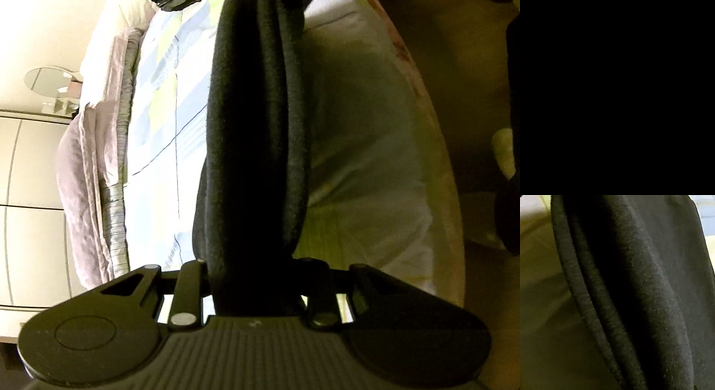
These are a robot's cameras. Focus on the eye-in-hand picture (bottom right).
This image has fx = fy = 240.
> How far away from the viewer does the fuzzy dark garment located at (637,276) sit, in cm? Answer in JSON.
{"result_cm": 9.8}
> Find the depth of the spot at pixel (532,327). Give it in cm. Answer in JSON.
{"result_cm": 20.6}
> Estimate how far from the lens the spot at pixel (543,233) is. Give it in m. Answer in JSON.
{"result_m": 0.248}
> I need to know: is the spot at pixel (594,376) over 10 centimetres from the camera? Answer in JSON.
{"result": true}
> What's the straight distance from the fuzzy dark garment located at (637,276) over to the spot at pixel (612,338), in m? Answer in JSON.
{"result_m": 0.027}
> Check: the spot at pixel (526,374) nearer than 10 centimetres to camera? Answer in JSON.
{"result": false}
